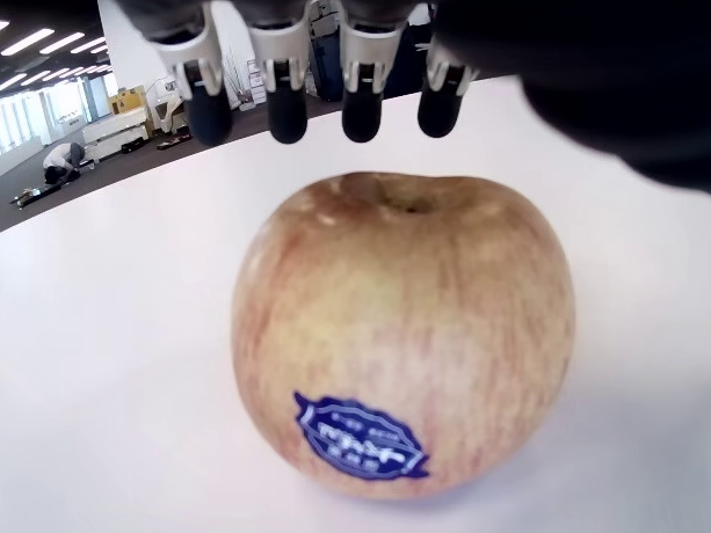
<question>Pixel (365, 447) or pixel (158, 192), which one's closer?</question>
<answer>pixel (365, 447)</answer>
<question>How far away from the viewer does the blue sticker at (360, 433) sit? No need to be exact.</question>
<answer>roughly 10 centimeters</answer>
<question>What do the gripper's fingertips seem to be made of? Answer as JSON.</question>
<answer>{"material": "black rubber or soft plastic"}</answer>
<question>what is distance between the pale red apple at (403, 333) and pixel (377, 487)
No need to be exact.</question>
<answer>roughly 4 centimeters</answer>
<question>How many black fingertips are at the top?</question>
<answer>Four fingertips</answer>
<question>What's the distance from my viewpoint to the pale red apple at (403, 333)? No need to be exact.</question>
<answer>roughly 9 centimeters</answer>
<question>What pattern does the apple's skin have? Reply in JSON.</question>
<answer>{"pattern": "reddish streaks over a pale yellow base"}</answer>
